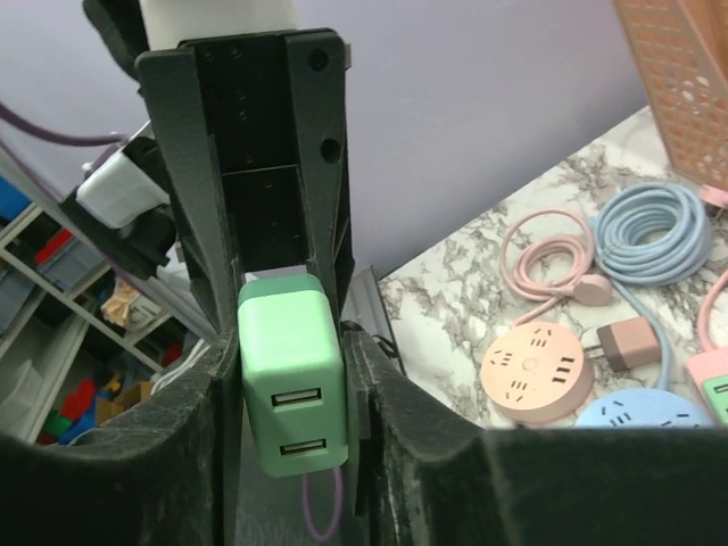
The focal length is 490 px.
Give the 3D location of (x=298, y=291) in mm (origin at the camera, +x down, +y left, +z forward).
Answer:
(5, 19, 141)

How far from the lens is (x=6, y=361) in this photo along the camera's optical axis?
2215 millimetres

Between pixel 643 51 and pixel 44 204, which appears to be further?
pixel 44 204

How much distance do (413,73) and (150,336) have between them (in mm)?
2568

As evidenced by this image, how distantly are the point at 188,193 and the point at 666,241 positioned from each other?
50.2 centimetres

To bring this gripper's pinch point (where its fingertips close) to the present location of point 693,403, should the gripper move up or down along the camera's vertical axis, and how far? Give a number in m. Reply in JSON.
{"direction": "down", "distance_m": 0.092}

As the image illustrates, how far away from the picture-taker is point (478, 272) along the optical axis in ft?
2.35

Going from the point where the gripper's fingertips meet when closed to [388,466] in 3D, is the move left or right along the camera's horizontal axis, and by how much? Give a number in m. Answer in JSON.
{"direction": "right", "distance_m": 0.023}

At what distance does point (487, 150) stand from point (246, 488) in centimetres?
62.7

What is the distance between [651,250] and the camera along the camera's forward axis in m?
0.52

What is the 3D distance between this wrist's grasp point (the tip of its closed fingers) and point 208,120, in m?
0.10

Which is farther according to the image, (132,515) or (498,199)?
(498,199)

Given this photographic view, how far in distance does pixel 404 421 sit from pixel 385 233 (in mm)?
777

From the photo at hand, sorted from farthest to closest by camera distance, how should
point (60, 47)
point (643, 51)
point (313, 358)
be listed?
point (60, 47) > point (643, 51) > point (313, 358)

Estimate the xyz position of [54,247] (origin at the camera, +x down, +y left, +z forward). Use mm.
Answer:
(-130, 1578, 2371)

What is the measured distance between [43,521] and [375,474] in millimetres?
60

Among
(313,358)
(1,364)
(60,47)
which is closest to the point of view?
(313,358)

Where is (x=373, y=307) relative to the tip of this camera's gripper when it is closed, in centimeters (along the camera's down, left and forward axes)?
(3.7, -3.3, 65.3)

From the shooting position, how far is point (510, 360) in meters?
0.55

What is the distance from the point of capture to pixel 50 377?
231.4 cm

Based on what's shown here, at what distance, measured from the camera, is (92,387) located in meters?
2.56

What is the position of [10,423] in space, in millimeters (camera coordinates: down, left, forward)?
(682, 1596, 2076)

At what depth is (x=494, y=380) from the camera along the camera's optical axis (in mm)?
540

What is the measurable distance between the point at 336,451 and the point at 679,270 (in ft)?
1.62

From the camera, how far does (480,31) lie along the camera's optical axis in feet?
2.30

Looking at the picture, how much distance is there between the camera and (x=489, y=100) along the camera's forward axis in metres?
0.76

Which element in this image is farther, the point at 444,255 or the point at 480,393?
the point at 444,255
